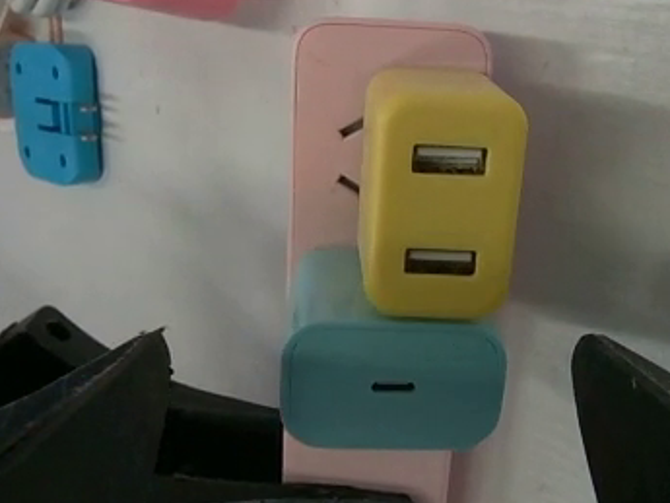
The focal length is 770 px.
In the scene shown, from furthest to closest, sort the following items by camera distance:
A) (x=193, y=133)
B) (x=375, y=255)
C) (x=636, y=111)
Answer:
(x=193, y=133), (x=636, y=111), (x=375, y=255)

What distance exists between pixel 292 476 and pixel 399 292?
87 millimetres

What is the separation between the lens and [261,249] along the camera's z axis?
277 millimetres

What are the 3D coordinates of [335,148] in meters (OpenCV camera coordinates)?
(0.000, -0.022, 0.165)

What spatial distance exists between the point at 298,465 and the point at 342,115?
0.304ft

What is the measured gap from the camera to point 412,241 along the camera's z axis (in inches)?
5.10

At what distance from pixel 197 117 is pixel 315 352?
0.178 metres

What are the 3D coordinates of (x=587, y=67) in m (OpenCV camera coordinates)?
(0.057, -0.042, 0.169)

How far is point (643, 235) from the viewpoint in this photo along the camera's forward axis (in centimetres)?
16.6

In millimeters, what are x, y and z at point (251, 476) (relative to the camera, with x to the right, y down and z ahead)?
(-25, 68, 230)

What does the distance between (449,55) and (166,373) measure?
3.41 inches

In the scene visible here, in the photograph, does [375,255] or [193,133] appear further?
[193,133]

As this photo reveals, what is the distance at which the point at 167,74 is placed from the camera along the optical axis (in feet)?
0.999

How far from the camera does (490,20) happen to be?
0.187 m

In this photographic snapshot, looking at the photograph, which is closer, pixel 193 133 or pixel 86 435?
pixel 86 435

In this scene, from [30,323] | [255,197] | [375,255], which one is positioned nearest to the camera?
[375,255]

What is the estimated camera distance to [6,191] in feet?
1.533

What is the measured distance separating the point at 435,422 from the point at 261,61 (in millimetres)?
157

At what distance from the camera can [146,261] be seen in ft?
1.138

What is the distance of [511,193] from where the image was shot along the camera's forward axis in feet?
0.412

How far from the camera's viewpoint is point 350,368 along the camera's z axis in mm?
138

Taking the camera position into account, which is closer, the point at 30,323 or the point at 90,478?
the point at 90,478

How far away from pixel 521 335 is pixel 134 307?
22.0 cm
